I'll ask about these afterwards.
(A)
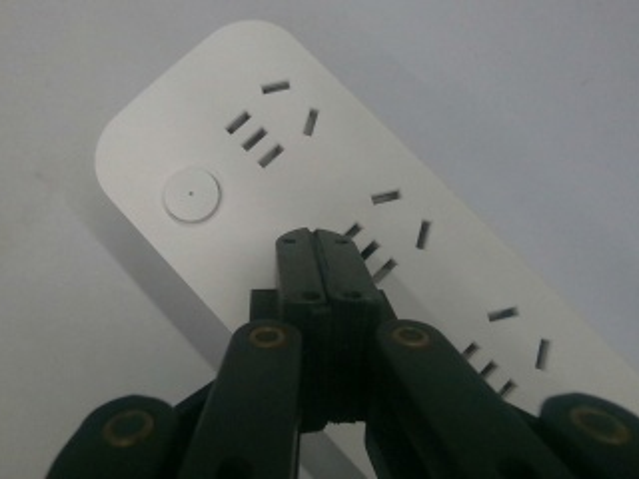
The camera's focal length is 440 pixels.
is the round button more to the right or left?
left
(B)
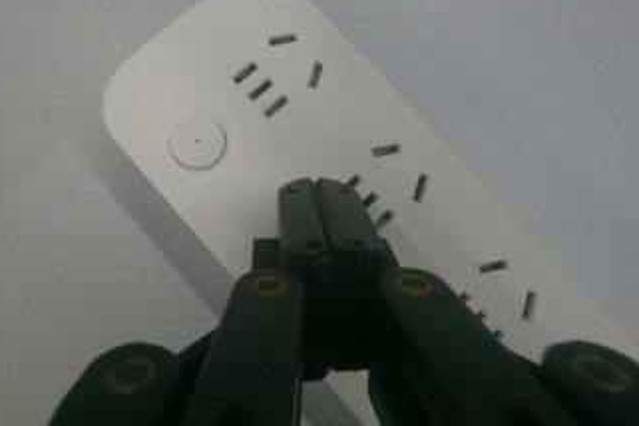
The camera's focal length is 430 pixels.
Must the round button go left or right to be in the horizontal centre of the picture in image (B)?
right
